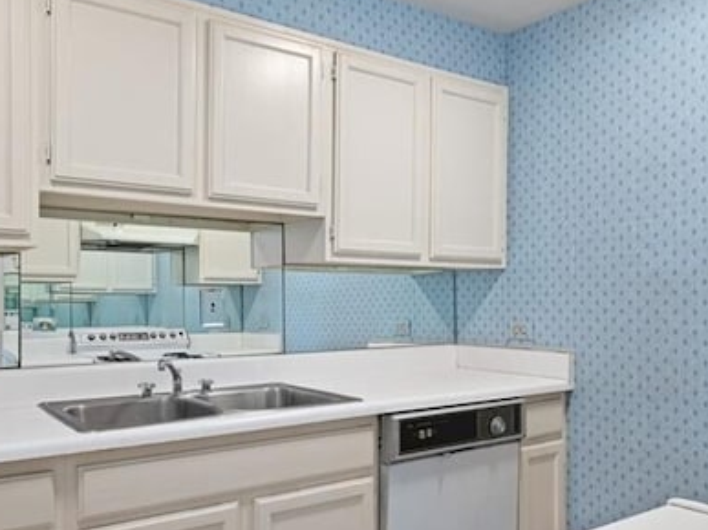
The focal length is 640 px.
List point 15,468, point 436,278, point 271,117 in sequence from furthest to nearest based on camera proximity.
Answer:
point 436,278, point 271,117, point 15,468

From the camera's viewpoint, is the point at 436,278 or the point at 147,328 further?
the point at 436,278

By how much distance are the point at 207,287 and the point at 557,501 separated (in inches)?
65.4

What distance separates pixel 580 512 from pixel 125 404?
186cm

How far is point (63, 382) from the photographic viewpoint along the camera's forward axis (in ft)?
6.66

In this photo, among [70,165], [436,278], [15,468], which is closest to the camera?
[15,468]

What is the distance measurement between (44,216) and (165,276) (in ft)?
1.45

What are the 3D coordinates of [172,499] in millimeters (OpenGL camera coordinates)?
(-472, -612, -1625)

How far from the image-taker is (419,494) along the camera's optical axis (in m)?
2.08

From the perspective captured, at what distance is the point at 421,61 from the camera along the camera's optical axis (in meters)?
2.90

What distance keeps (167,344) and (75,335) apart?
0.31 metres

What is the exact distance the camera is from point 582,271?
2635mm

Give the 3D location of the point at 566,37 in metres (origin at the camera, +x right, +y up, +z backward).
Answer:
(0.90, 0.96, -2.80)

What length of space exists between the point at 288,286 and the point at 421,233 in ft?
1.94

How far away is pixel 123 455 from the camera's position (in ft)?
5.12

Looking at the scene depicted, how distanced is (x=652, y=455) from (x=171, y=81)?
2.15 metres

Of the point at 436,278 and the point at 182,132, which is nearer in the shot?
the point at 182,132

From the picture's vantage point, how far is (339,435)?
1945mm

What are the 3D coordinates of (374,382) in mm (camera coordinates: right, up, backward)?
(82, -488, -2606)

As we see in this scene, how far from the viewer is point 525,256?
288 cm

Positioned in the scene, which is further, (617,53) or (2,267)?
(617,53)

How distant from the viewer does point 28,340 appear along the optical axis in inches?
80.6

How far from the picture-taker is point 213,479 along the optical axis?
1690mm
